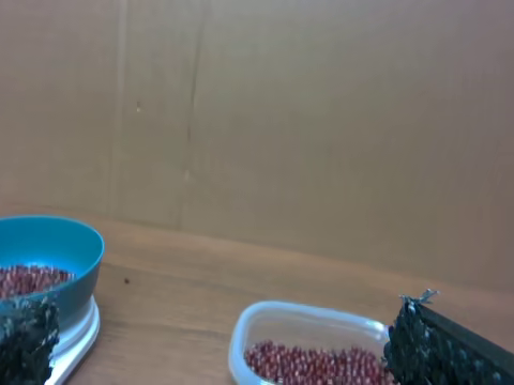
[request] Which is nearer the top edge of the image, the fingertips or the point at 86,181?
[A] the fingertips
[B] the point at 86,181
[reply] B
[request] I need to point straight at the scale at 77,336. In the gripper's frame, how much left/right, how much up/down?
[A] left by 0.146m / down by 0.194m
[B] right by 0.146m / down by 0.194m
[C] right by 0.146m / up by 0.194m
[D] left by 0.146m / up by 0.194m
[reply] A
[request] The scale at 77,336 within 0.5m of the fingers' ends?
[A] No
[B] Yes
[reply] B
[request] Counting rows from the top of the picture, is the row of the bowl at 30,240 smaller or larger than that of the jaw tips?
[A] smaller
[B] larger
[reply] A
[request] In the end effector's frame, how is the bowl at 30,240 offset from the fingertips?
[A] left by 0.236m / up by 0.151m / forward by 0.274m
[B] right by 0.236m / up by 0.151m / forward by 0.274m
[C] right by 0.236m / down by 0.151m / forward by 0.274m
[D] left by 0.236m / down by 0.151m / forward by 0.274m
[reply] D
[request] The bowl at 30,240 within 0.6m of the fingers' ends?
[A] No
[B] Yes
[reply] B
